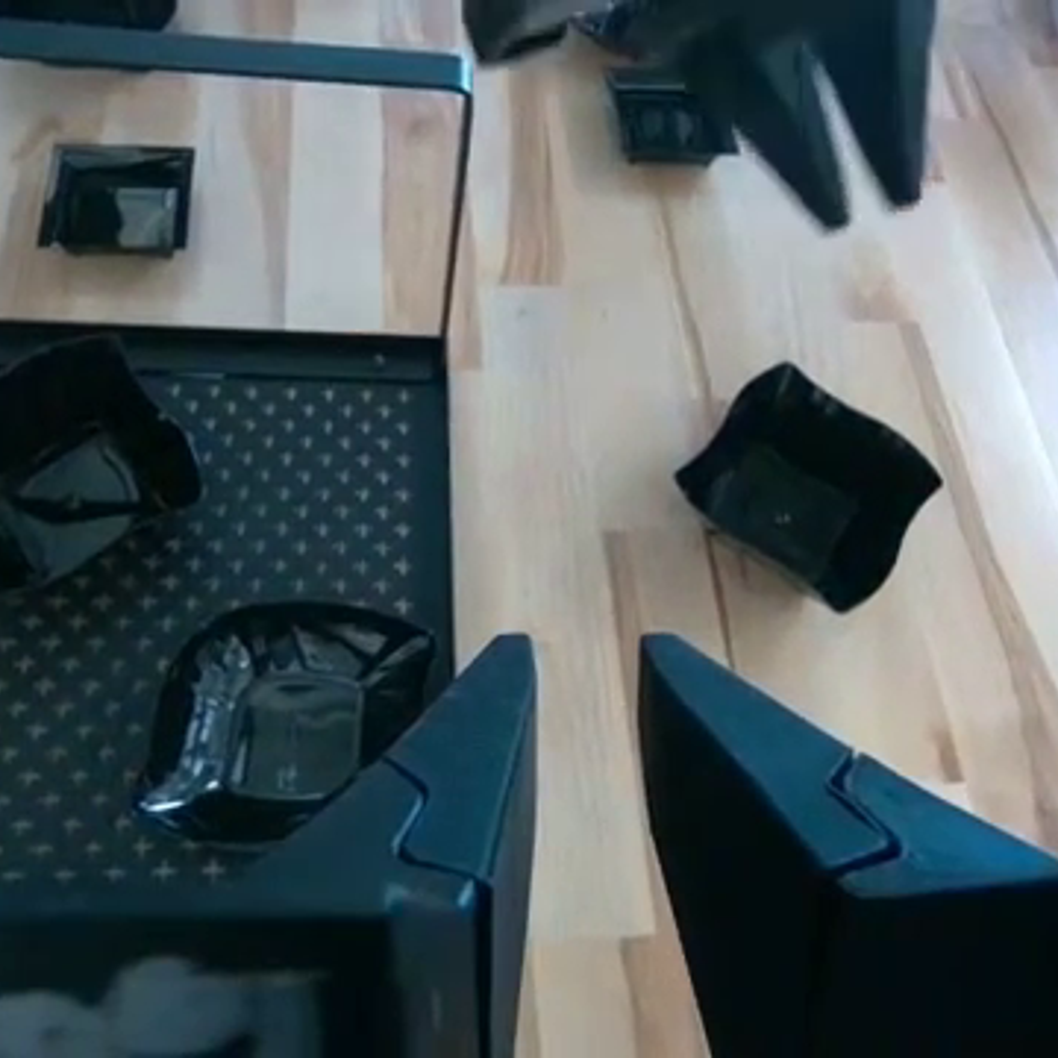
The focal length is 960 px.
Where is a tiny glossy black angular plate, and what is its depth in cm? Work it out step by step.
Location: (119, 204)
Edge pixels: (49, 198), (190, 203)
Span in pixels = sqrt((190 - 49)^2 + (203 - 198)^2) = 141 px
Actual span ≈ 6.2 cm
Distance = focal length * actual span / span in pixels = 960 * 6.2 / 141 = 42.2 cm
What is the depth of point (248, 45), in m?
0.273
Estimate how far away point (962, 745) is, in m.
0.377
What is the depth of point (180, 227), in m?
0.431
